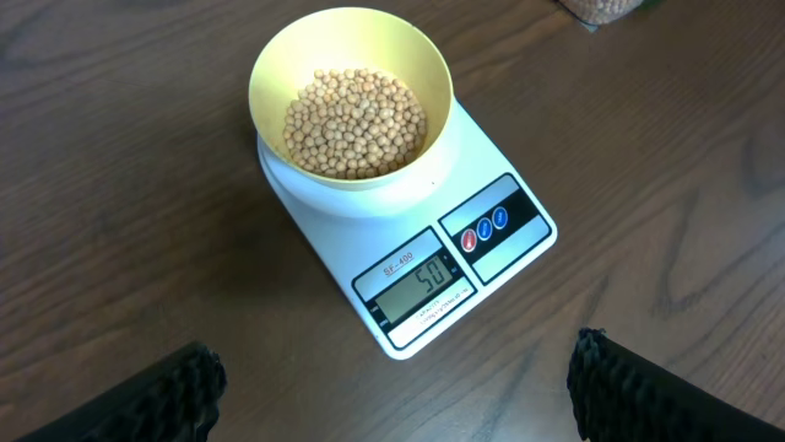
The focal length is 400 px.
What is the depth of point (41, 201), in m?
0.281
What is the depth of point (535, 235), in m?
0.287
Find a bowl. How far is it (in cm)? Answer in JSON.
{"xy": [350, 50], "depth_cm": 27.2}
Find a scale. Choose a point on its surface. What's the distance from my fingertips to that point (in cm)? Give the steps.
Where the fingertips would meet: at (392, 363), depth ~ 9.5 cm
Scale: at (491, 173), depth ~ 29.1 cm
Forward = object depth - fingertip depth = 29.1 - 9.5 = 19.6 cm
Right of the fingertips ~ 7.0 cm
Down from the fingertips ~ -6.9 cm
Straight-line distance = sqrt(forward**2 + right**2 + down**2) = sqrt(19.6**2 + 7.0**2 + (-6.9)**2) = 21.9 cm
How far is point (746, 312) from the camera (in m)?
0.294
